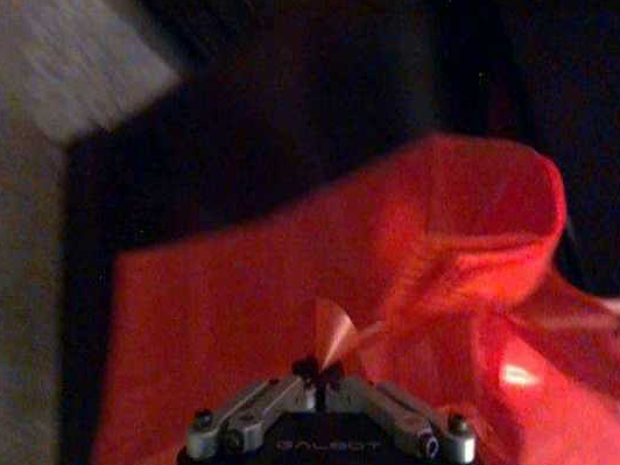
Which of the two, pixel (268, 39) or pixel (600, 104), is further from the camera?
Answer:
pixel (268, 39)
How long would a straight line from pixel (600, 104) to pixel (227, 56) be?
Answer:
45.2 centimeters
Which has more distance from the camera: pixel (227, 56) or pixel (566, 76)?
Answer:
pixel (227, 56)
